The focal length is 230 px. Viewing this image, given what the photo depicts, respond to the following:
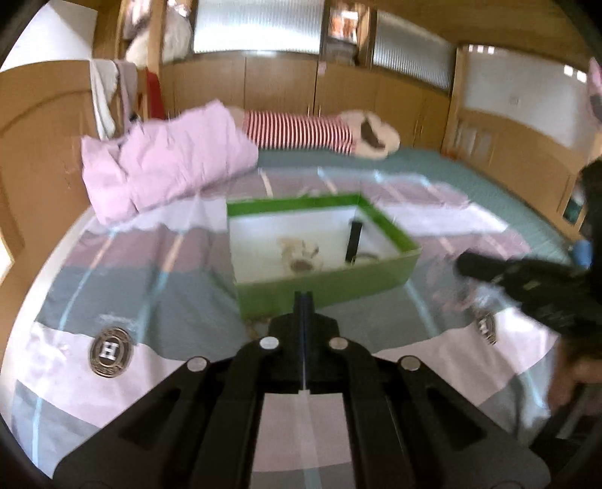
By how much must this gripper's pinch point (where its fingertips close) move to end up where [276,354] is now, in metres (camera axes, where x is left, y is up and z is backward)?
(0.009, -0.008, 0.052)

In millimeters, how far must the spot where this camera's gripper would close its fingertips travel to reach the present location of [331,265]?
262

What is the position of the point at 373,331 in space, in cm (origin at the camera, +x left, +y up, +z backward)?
(-9.8, -12.5, -28.7)

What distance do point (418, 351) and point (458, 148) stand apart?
167.1 cm

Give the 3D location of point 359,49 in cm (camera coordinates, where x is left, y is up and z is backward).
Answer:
(-39.3, 126.8, -111.9)

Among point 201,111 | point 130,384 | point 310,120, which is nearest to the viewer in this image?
point 130,384

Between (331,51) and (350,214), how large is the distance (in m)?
1.339

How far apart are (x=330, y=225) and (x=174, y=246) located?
316 mm

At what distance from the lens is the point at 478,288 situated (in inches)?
12.91

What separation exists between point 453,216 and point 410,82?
1115 mm

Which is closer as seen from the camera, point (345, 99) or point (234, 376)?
point (234, 376)

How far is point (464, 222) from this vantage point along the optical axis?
0.566 metres

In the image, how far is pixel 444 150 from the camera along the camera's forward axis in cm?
141.7

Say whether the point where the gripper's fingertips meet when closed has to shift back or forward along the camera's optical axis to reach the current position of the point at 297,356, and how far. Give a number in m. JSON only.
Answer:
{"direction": "back", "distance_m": 0.051}

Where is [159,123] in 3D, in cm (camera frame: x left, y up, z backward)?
(42.8, 34.9, -54.2)

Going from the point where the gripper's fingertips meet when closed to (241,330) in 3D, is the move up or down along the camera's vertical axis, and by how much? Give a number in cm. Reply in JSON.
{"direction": "down", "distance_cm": 8.3}

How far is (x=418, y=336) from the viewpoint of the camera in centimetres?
27.8

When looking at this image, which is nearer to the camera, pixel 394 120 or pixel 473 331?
pixel 473 331

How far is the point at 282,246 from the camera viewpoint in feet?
1.143

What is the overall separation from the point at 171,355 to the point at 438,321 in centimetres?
37.9

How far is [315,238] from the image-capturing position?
0.444 m

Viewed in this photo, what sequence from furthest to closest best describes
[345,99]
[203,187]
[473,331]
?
[345,99]
[203,187]
[473,331]

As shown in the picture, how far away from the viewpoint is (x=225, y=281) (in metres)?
0.340

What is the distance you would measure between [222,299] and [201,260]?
0.098 meters

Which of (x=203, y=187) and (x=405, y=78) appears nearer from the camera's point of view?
(x=203, y=187)

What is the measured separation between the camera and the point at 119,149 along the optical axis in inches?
18.70

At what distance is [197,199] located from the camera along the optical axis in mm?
543
